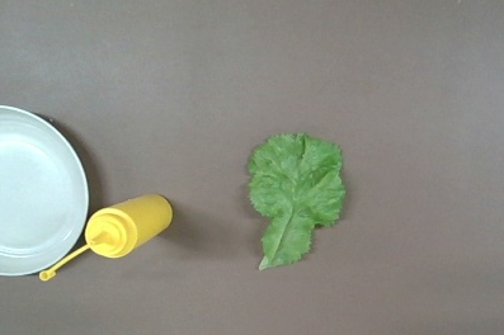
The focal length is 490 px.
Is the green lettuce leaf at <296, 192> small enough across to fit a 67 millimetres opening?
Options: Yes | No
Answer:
No
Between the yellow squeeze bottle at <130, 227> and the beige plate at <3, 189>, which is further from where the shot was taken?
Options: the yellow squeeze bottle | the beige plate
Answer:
the beige plate
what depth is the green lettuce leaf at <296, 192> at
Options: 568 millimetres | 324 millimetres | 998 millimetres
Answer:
568 millimetres
